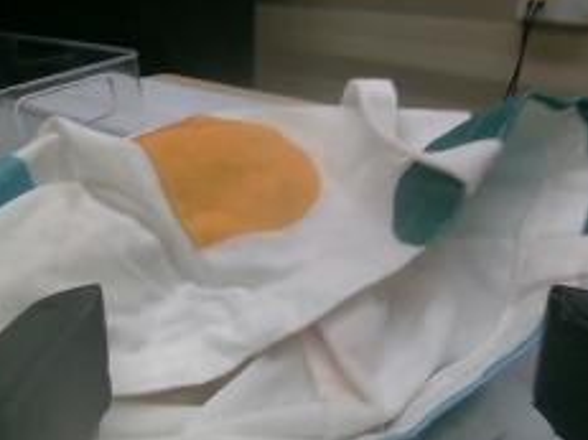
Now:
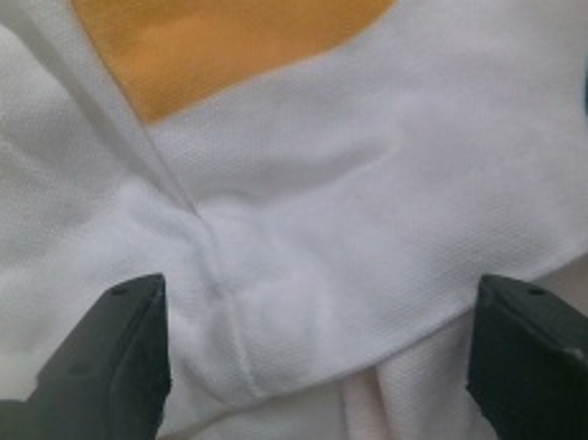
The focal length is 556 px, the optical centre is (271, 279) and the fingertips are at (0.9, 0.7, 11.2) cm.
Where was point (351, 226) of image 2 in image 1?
[300, 278]
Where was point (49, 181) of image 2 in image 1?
[145, 280]
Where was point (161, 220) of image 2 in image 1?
[205, 295]
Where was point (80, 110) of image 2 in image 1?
[162, 247]
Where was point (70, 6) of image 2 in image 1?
[167, 201]
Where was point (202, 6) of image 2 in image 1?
[222, 208]
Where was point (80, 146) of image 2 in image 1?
[160, 265]
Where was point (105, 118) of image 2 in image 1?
[176, 249]
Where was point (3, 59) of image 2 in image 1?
[128, 225]
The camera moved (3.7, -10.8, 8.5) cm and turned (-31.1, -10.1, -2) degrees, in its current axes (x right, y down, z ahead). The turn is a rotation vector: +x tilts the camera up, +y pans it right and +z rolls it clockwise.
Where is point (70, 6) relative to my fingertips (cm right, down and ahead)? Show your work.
In image 1: (167, 201)
Lens distortion: small
With the camera's turn undone = (167, 201) rotated by (31.1, 10.1, 2) degrees = (264, -171)
Shift in x = 264 - 70 = 194 px
Pixels from centre = 264 - 271 = -7 px
Depth = (focal length × move right - pixels from centre × move ahead) / shift = (556 × 3.7 - (-7) × 8.5) / 194 = (2057.2 - (-59.5)) / 194 = 2116.7 / 194 = 10.9 cm
Right of the camera = (x - centre x) × depth / focal length = (70 - 271) × 10.9 / 556 = -3.9 cm
Down from the camera = (y - centre y) × depth / focal length = (6 - 279) × 10.9 / 556 = -5.4 cm
Offset = (right, down, depth) - fingertips = (-3.9, -5.4, 10.9) - (0.9, 0.7, 11.2) = (-4.8, -6.1, -0.3) cm
Between the fingers? no
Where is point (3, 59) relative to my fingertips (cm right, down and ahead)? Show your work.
In image 1: (128, 225)
Lens distortion: small
With the camera's turn undone = (128, 225) rotated by (31.1, 10.1, 2) degrees = (219, -132)
Shift in x = 219 - 3 = 216 px
Pixels from centre = 219 - 271 = -52 px
Depth = (focal length × move right - pixels from centre × move ahead) / shift = (556 × 3.7 - (-52) × 8.5) / 216 = (2057.2 - (-442)) / 216 = 2499.2 / 216 = 11.6 cm
Right of the camera = (x - centre x) × depth / focal length = (3 - 271) × 11.6 / 556 = -5.6 cm
Down from the camera = (y - centre y) × depth / focal length = (59 - 279) × 11.6 / 556 = -4.6 cm
Offset = (right, down, depth) - fingertips = (-5.6, -4.6, 11.6) - (0.9, 0.7, 11.2) = (-6.5, -5.3, 0.4) cm
Between the fingers? no
